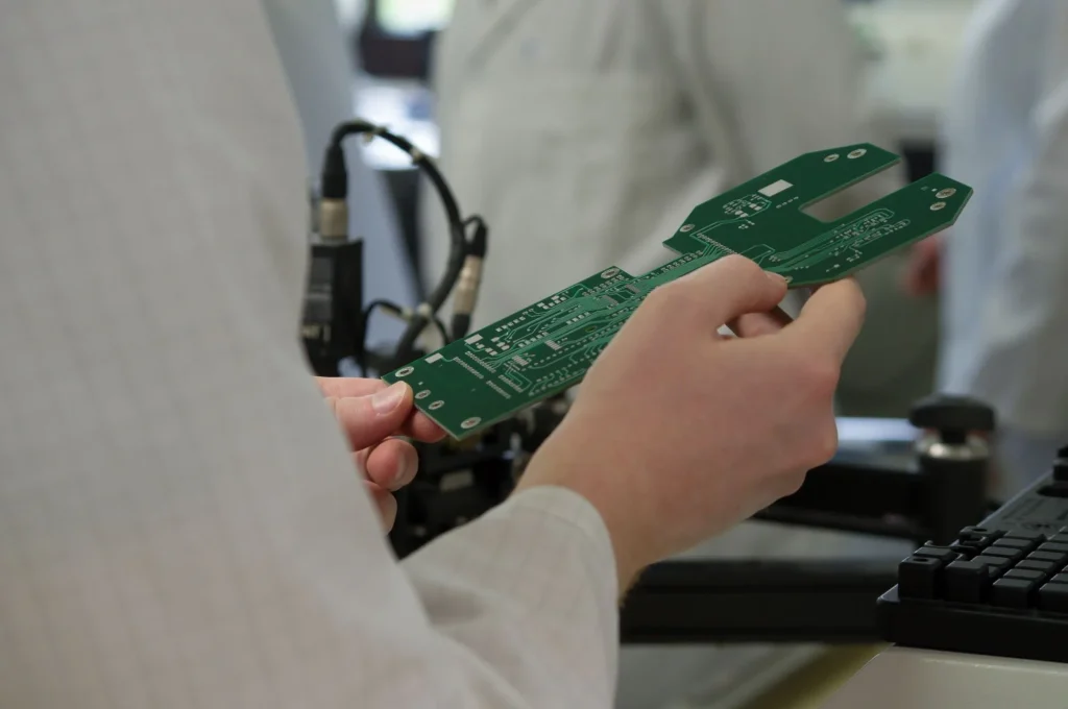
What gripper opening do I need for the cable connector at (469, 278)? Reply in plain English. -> Somewhere near 12 millimetres.
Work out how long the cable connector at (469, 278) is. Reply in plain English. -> 70 millimetres or so.
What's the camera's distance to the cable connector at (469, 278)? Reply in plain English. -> I'd estimate 1138 millimetres.
